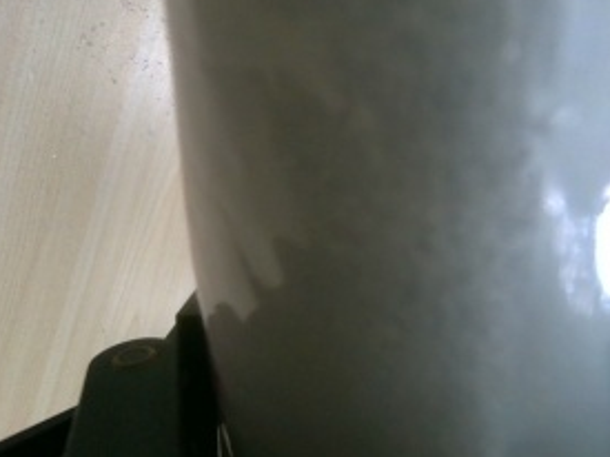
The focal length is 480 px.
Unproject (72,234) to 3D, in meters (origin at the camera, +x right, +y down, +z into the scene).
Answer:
(-0.109, 0.003, 0.243)

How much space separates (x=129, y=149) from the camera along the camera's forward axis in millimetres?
256

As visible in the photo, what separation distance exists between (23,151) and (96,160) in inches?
1.61

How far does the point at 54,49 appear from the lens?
0.188 meters

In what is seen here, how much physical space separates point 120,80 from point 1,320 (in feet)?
0.382

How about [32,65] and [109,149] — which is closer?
[32,65]

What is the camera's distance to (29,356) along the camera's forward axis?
0.256 m

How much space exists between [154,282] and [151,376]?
0.284 m

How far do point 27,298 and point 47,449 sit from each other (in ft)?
0.610

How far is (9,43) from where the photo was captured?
172mm

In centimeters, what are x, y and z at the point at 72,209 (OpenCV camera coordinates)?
(-10.5, -0.9, 23.6)

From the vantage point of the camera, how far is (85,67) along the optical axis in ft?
0.672

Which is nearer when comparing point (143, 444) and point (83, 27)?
point (143, 444)

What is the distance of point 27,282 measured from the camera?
0.231 meters

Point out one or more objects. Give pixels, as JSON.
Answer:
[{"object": "bag", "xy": [455, 240]}]

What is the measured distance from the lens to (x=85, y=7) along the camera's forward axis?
0.629 feet

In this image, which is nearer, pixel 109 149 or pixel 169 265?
pixel 109 149

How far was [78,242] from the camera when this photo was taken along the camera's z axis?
0.251 m
